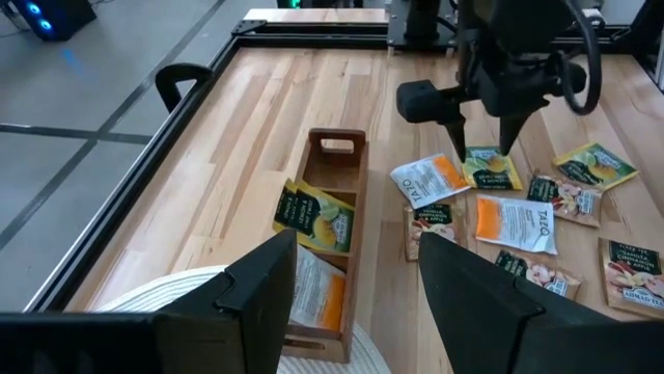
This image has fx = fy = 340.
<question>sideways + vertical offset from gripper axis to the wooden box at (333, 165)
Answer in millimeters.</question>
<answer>12 millimetres to the left, 65 millimetres down</answer>
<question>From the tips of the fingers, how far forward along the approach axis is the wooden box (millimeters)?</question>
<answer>About 327 millimetres</answer>
